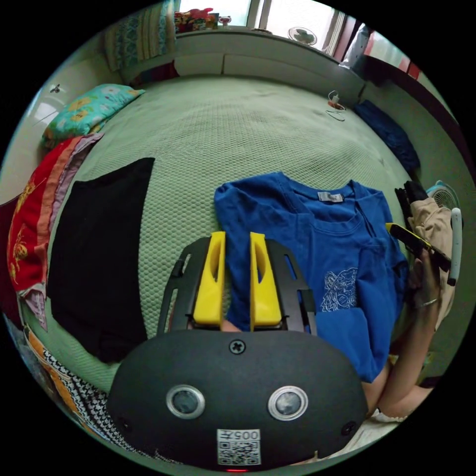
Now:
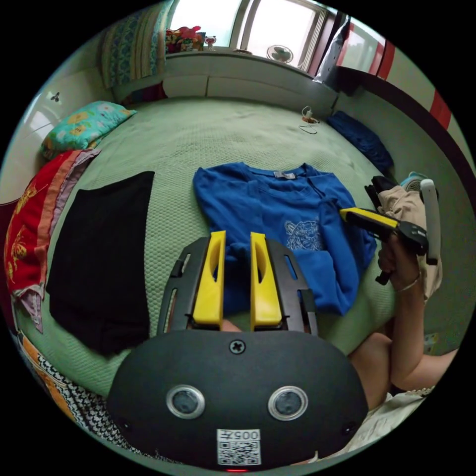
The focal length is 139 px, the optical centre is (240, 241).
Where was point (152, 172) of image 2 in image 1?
[153, 159]
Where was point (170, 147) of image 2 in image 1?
[176, 127]
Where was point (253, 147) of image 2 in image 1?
[276, 129]
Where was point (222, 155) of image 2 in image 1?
[238, 138]
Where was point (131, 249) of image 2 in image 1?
[125, 256]
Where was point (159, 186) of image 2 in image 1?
[159, 176]
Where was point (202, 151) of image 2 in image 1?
[213, 132]
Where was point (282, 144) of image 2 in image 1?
[309, 129]
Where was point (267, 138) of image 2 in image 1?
[291, 120]
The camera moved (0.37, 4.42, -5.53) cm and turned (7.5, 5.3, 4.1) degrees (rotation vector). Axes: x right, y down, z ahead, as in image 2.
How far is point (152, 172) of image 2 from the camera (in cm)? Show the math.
Match in image 1: (153, 159)
Lens distortion: too large to triangulate
Depth ≈ 28.7 cm
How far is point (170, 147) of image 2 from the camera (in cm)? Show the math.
Match in image 1: (176, 127)
Lens distortion: too large to triangulate
Depth ≈ 36.5 cm
